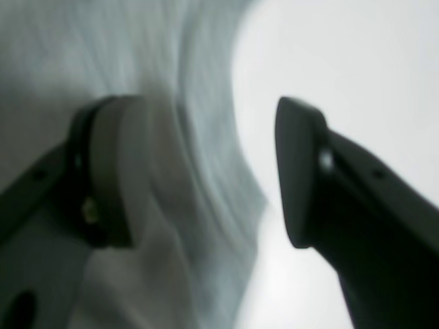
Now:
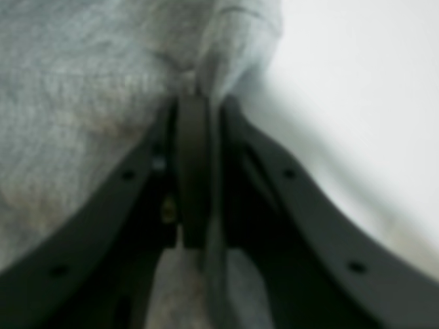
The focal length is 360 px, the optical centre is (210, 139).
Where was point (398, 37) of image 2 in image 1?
out of view
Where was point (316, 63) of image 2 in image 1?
out of view
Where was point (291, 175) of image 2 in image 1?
on the gripper
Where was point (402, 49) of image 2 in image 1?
out of view
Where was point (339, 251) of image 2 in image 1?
on the gripper
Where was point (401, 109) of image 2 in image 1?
out of view
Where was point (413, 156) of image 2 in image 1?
out of view
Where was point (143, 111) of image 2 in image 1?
out of view
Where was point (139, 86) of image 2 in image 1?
out of view
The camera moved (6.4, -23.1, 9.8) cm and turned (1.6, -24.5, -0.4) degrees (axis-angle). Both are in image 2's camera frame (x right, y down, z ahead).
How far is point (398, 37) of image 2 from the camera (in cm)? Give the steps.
In image 1: out of view, so can't triangulate
Estimated depth ≈ 11.1 cm
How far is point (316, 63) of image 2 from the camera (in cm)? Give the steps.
In image 1: out of view, so can't triangulate
Estimated depth ≈ 11.6 cm
